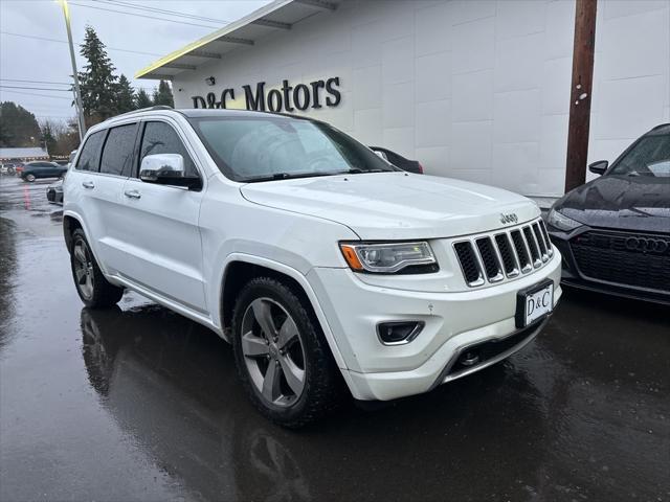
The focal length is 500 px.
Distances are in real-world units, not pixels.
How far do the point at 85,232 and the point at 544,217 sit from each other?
183 inches

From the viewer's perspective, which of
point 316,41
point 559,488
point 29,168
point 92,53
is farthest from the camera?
point 92,53

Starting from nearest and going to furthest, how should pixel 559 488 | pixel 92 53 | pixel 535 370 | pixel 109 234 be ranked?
1. pixel 559 488
2. pixel 535 370
3. pixel 109 234
4. pixel 92 53

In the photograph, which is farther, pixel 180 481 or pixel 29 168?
pixel 29 168

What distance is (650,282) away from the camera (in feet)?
12.6

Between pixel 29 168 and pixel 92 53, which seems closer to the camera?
pixel 29 168

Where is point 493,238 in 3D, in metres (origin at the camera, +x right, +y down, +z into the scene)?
(0.78, -0.06, 2.47)

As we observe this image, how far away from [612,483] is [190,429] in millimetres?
2142

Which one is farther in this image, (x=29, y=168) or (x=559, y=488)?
(x=29, y=168)

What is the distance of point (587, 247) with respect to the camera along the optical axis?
418 centimetres

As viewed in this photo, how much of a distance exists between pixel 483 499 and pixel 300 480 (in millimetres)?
825

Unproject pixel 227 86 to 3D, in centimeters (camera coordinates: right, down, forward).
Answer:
(-347, -534, 1617)

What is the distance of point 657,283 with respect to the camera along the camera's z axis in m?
3.80

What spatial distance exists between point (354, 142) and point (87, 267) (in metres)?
2.90

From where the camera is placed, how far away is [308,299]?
2457mm

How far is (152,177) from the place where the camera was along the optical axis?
10.2 feet

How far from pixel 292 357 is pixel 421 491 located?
0.92 meters

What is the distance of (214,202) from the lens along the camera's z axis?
291 centimetres

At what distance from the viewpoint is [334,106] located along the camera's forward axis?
40.9 ft

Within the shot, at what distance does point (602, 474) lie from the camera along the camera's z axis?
7.60 ft

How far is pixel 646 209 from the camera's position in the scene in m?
3.95

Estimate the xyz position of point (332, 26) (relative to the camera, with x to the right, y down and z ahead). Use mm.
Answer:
(-63, -5372, 11953)

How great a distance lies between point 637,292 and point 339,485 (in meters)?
2.97
